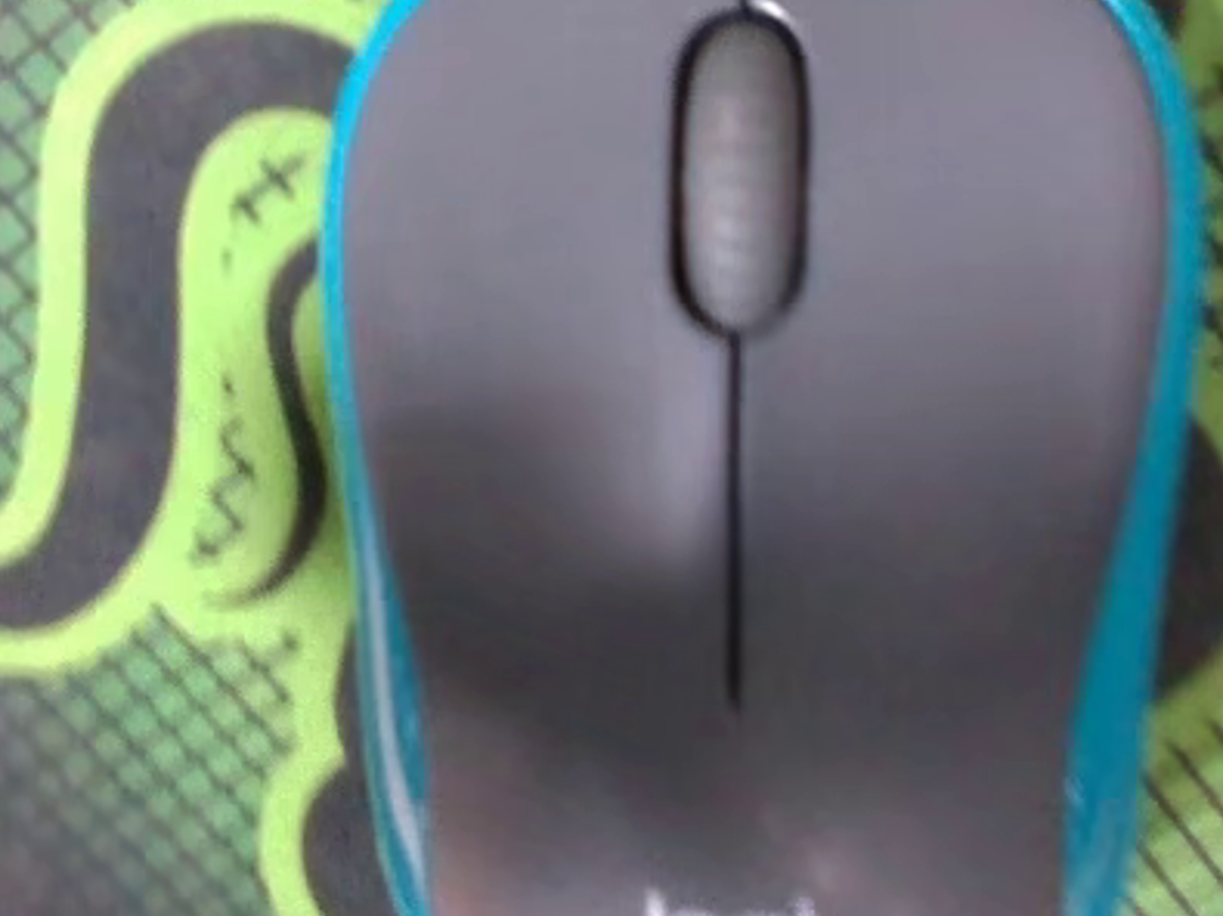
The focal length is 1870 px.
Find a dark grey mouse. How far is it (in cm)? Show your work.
Position in the image: (750, 444)
Endpoints: (335, 420), (1184, 420)
Span in the image = 1184 - 335 = 849 px
Real span ≈ 5.4 cm
Depth = focal length * real span / span in the image = 1870 * 5.4 / 849 = 11.9 cm
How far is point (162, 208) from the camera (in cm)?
14.5
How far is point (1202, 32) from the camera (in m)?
0.13
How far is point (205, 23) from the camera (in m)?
0.14
